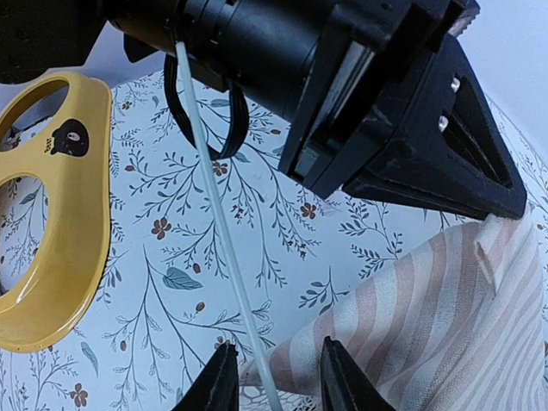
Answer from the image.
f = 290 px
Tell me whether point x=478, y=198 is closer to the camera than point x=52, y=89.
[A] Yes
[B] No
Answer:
A
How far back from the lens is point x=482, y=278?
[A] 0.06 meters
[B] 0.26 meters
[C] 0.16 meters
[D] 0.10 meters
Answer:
D
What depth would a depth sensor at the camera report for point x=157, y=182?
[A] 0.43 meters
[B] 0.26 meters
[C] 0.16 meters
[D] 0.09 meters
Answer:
B
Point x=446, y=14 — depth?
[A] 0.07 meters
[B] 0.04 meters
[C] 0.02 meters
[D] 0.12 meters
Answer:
A
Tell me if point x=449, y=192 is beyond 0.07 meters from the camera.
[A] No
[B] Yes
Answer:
B
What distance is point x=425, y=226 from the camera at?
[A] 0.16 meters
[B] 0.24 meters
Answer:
B
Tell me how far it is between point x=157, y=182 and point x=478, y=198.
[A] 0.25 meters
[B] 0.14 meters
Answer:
A
